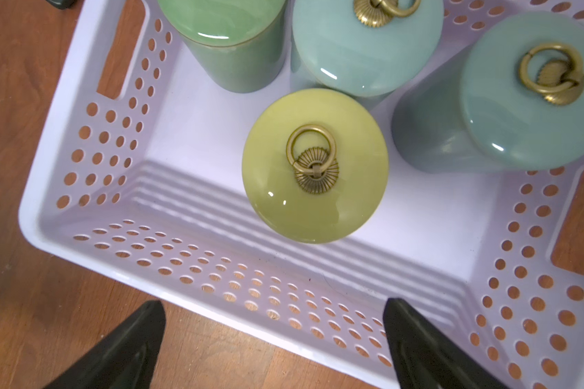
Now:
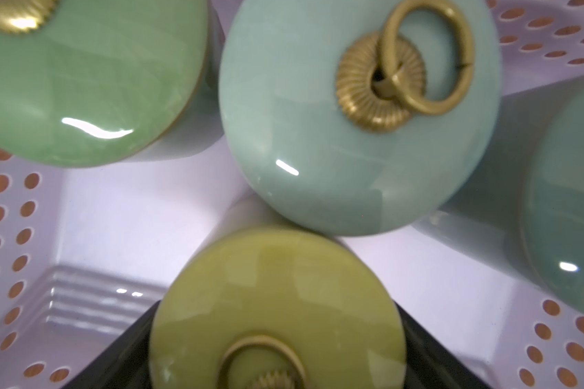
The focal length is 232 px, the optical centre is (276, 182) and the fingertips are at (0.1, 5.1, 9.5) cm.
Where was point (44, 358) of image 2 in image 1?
[133, 219]
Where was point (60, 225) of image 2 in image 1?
[154, 132]
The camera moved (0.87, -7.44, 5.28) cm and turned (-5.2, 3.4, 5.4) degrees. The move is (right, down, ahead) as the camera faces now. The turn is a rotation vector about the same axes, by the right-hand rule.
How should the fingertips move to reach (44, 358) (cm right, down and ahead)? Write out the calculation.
Same point in image 1: (133, 219)
Lens distortion: small
Corrected for the turn = (133, 219) rotated by (5.2, -3.4, -5.4) degrees = (119, 213)
Parallax in y = 213 - 358 = -145 px
Pixels from centre = 213 - 182 = 31 px
Depth = (focal length * move down - pixels from centre * move ahead) / parallax = (232 * (-7.44) - 31 * 5.28) / (-145) = (-1726.08 - 163.68) / (-145) = -1889.76 / (-145) = 13.0 cm
Right of the camera ~ -13.0 cm
Down from the camera ~ 9.2 cm
From the fingertips = (right, down, depth) - fingertips = (-13.0, 9.2, 13.0) - (0.1, 5.1, 9.5) = (-13.1, 4.1, 3.5) cm
If I closed now, would that point be between the fingertips? no
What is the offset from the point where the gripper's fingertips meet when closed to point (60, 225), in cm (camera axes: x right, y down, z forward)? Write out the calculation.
Same point in image 1: (154, 132)
Lens distortion: small
Corrected for the turn = (154, 132) rotated by (5.2, -3.4, -5.4) degrees = (127, 121)
Parallax in y = 121 - 225 = -104 px
Pixels from centre = 121 - 182 = -61 px
Depth = (focal length * move down - pixels from centre * move ahead) / parallax = (232 * (-7.44) - (-61) * 5.28) / (-104) = (-1726.08 - (-322.08)) / (-104) = -1404 / (-104) = 13.5 cm
Right of the camera = (x - centre x) * depth / focal length = (60 - 276) * 13.5 / 232 = -12.6 cm
Down from the camera = (y - centre y) * depth / focal length = (225 - 182) * 13.5 / 232 = 2.5 cm
From the fingertips = (right, down, depth) - fingertips = (-12.6, 2.5, 13.5) - (0.1, 5.1, 9.5) = (-12.7, -2.6, 4.0) cm
If I closed now, would that point be between the fingertips? no
